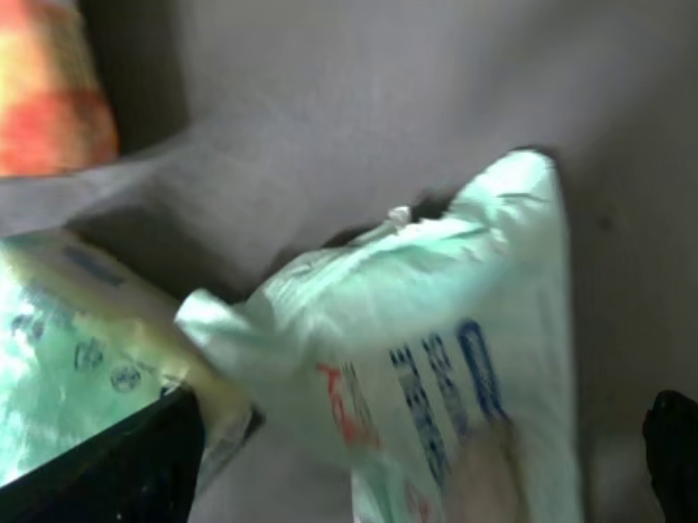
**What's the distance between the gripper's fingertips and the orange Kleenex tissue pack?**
83 mm.

